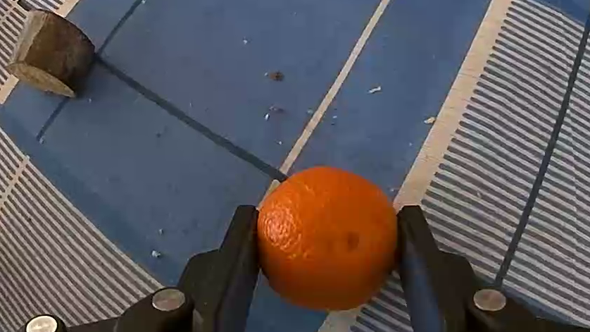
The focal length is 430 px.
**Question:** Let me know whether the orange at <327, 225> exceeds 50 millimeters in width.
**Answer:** no

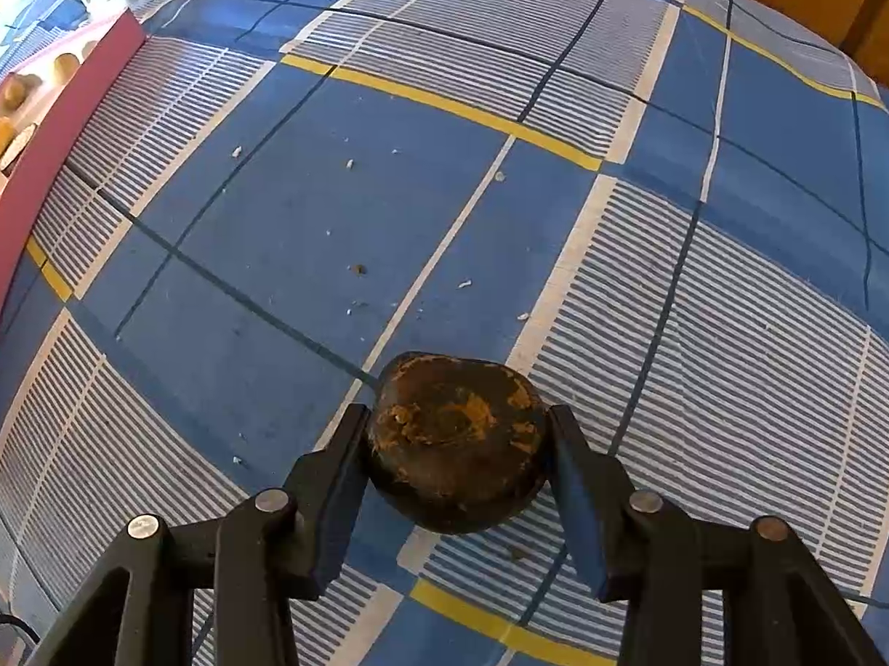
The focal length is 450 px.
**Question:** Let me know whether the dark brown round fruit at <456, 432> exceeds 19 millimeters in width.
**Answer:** yes

